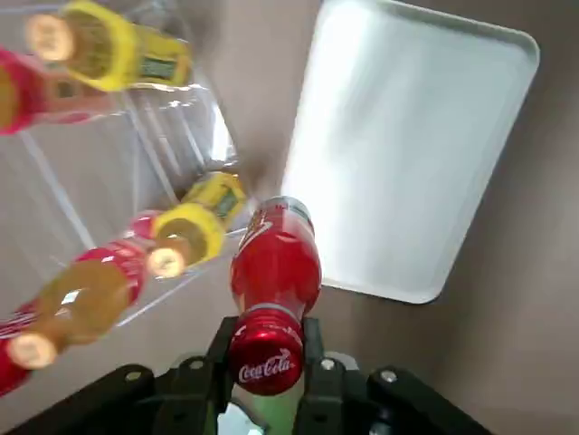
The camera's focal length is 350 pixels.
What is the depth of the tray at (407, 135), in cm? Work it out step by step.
Physical size ≈ 27.0 cm
Edge pixels: (294, 127), (490, 174)
Size in the image = √((490 - 294)² + (174 - 127)²) = 202 px
Depth = focal length · physical size / size in the image = 350 · 27.0 / 202 = 46.8 cm
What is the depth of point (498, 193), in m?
0.477
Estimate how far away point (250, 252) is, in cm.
18.6
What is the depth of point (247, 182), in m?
0.489
